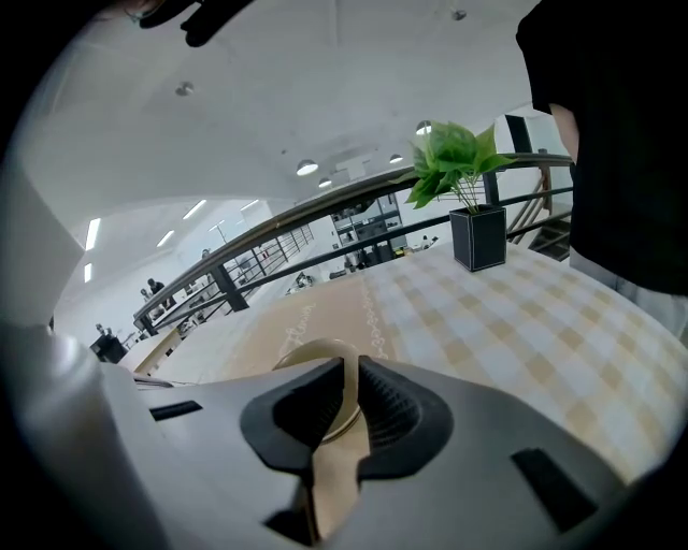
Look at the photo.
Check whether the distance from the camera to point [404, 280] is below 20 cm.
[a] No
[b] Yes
a
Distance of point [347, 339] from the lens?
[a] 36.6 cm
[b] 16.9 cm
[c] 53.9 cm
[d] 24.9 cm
d
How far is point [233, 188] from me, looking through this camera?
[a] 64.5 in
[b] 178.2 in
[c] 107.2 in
c
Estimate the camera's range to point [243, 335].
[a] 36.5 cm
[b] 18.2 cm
a
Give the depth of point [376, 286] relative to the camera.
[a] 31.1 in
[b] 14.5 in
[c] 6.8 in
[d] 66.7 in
b
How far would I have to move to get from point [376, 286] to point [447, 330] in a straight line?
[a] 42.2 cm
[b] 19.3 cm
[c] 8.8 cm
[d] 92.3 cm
b
